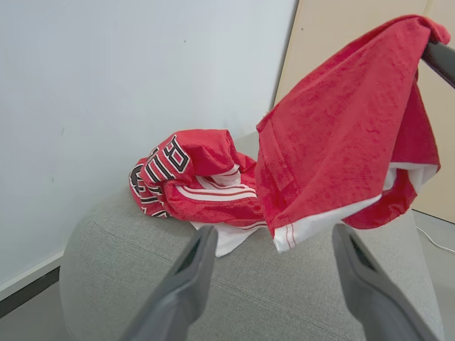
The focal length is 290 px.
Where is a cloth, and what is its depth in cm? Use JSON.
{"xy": [347, 160], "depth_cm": 21.5}
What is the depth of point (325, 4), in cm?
136.2
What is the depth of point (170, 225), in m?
0.391
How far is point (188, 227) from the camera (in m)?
0.391
